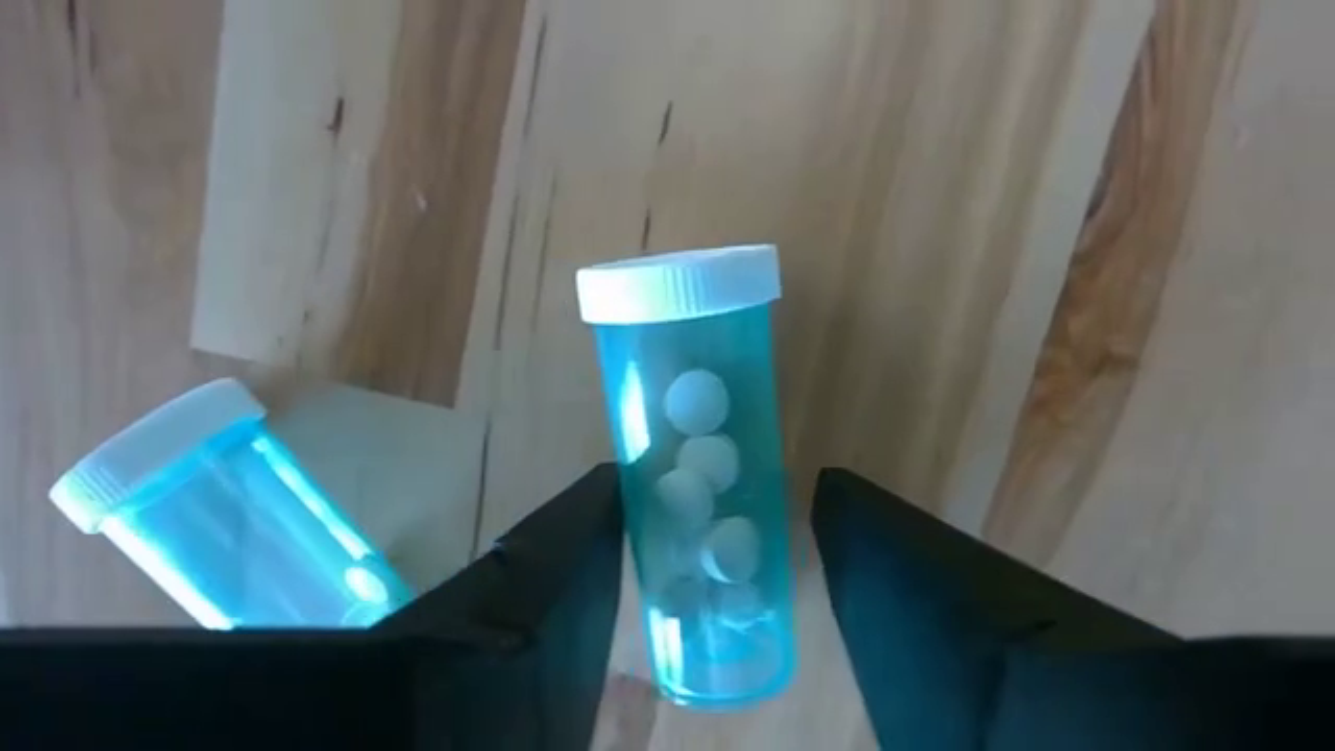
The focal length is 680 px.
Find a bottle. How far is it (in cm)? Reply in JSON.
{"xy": [674, 305], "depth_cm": 8.3}
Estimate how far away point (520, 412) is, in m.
0.11
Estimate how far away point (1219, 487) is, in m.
0.11
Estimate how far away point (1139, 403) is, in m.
0.10
